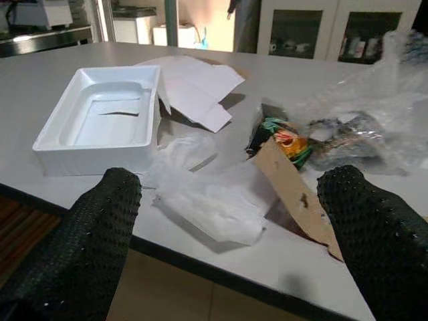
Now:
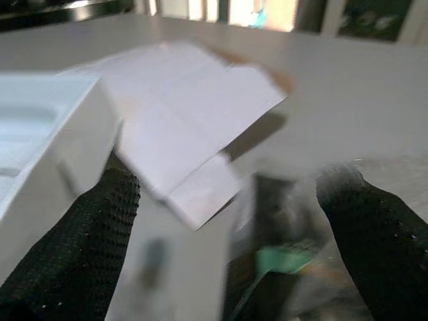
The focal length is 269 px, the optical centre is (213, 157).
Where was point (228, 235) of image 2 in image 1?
[232, 133]
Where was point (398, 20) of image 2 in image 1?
[312, 46]
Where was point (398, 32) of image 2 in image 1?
[313, 54]
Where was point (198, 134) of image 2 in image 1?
[204, 96]
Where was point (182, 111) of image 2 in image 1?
[192, 86]
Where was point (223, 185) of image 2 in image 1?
[223, 118]
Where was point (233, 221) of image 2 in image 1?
[233, 129]
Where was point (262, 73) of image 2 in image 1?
[231, 67]
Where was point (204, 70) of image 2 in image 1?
[197, 66]
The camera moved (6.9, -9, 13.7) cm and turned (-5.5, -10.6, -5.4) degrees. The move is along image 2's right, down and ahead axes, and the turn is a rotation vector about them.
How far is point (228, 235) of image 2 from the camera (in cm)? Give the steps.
Match in image 1: (232, 133)
Lens distortion: small
Without the rotation = (232, 133) rotated by (5.5, 10.6, 5.4) degrees = (287, 110)
Parallax in y = 110 - 235 = -125 px
Pixels from centre = 110 - 157 = -47 px
Depth = (focal length * move down - pixels from centre * move ahead) / parallax = (269 * (-9) - (-47) * 13.7) / (-125) = (-2421 - (-643.9)) / (-125) = -1777.1 / (-125) = 14.2 cm
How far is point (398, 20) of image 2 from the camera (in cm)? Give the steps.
Match in image 1: (312, 46)
Lens distortion: small
Without the rotation = (312, 46) rotated by (5.5, 10.6, 5.4) degrees = (393, 15)
Parallax in x = 393 - 398 = -5 px, too small to triangulate
Estimated depth ≈ 95.6 cm
